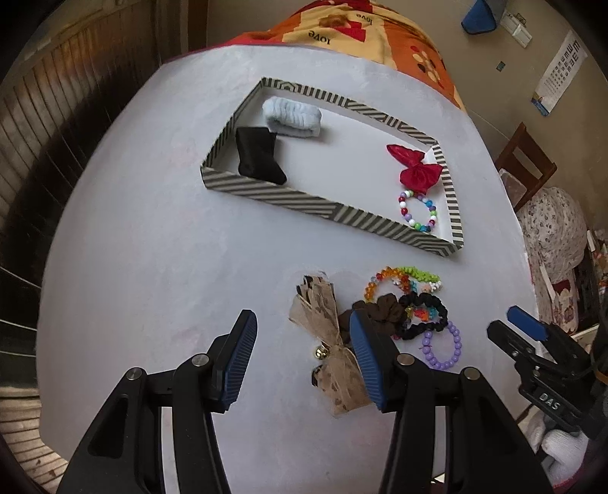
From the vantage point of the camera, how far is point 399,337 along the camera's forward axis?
22.4 centimetres

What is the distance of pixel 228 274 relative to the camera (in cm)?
21.4

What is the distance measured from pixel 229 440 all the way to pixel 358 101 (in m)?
0.518

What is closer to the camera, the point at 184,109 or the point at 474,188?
the point at 184,109

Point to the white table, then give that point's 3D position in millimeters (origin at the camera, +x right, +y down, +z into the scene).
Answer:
(152,266), at (-151, 12, 197)

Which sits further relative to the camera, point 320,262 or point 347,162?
point 347,162

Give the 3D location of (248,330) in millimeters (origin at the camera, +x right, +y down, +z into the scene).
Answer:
(-26, 35, 102)

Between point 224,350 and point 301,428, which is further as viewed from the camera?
point 301,428

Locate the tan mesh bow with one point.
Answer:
(331, 342)

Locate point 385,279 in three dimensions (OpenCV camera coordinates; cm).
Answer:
(9.1, 2.8, 25.0)

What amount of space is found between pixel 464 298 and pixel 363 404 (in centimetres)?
21.9

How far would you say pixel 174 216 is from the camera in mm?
221

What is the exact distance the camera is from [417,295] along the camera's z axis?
9.05 inches

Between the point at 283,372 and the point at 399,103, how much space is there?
49.8 cm

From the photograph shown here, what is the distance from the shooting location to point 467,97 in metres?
0.592

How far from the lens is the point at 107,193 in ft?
0.682

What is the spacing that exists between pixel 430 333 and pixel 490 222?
30.1cm

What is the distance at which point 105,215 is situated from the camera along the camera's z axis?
199 mm

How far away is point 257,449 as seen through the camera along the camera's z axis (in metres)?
0.158
